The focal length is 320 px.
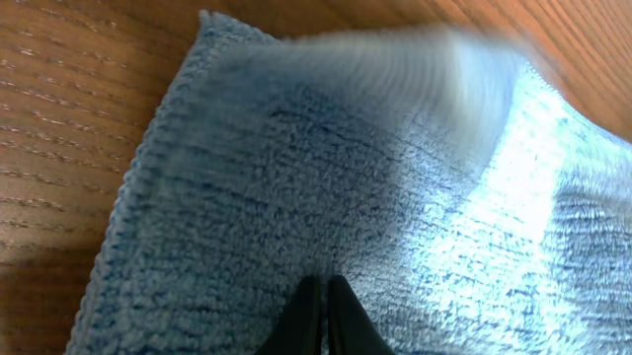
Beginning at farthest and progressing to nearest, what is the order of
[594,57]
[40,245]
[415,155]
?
[594,57] > [415,155] > [40,245]

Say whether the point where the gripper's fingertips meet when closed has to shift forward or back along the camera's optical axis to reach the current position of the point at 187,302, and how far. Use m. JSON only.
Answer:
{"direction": "back", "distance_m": 0.019}

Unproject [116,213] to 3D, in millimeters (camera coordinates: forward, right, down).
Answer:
(69, -44, 8)

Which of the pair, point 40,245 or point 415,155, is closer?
point 40,245

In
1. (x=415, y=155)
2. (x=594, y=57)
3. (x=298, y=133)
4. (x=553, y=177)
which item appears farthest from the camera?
(x=594, y=57)

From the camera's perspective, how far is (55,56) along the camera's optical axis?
0.062m

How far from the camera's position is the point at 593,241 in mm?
180

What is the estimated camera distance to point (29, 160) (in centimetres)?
6.1

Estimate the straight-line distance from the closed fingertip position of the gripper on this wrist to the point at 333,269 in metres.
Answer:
0.008

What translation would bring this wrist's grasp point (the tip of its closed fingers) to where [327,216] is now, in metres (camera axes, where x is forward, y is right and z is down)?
(0.000, 0.004, -0.022)

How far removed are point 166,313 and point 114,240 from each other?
21mm

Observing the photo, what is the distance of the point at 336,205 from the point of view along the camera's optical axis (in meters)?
0.097

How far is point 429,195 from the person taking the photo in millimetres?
116

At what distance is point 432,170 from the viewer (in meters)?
0.117

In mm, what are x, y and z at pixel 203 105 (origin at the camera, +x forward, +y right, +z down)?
(77, -28, -18)

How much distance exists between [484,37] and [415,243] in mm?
91

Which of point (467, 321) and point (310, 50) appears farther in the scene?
point (467, 321)

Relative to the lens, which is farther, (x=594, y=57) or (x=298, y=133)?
(x=594, y=57)

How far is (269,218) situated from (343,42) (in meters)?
0.056

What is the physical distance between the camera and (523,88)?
15.1 cm

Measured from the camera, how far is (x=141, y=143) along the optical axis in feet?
0.232

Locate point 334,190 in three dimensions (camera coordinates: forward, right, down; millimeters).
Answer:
(97, 5, 4)

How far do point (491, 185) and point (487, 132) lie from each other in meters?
0.023

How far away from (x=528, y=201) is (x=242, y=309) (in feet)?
0.468

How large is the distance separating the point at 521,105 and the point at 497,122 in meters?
0.024

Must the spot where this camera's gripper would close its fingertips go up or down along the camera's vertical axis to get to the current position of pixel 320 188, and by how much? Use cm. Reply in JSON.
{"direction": "up", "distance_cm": 3.1}

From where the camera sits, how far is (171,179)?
7.4cm
